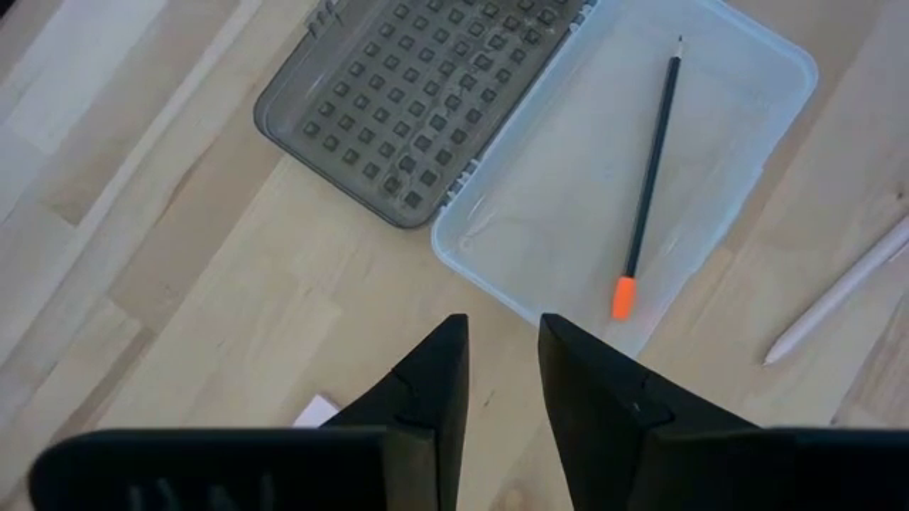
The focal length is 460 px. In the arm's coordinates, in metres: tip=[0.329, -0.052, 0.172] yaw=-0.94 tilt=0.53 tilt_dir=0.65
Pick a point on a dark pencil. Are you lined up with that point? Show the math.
Dark pencil: pixel (622, 298)
Spot straight below the gripper: (479, 342)
Gap right in the image ≈ 0.086 m
Gap up in the image ≈ 0.025 m
Image right, in the arm's axes = (cos(yaw), sin(yaw)) = (cos(-0.94), sin(-0.94)) = (0.590, -0.808)
Image up, in the arm's axes = (-sin(yaw), cos(yaw)) = (0.808, 0.590)
Move = gap right × image right + gap up × image up = 0.086 × (0.590, -0.808) + 0.025 × (0.808, 0.590) = (0.071, -0.055) m
New position = tip + move = (0.329, -0.052) + (0.071, -0.055) = (0.400, -0.107) m
Distance to move = √(0.071² + (-0.055)²) = 0.090 m
Lined up (within 0.02 m)? 0.090 ≥ 0.02, so no
